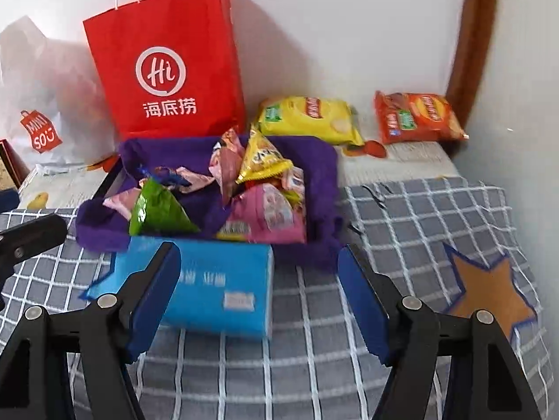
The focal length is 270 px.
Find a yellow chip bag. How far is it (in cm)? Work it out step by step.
Pixel: (326, 119)
Endpoints: (260, 114), (353, 123)
Size in the image = sqrt((353 - 260)**2 + (123 - 114)**2) = 93 px
Actual size ~ 16.3 cm
Depth = focal length * actual size / size in the image = 270 * 16.3 / 93 = 47.3 cm
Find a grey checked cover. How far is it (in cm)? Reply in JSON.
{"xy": [307, 390], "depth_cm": 19.2}
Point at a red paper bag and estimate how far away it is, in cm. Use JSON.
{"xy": [164, 53], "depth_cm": 35.6}
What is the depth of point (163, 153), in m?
0.45
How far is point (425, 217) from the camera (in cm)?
32.3
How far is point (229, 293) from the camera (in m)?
0.22
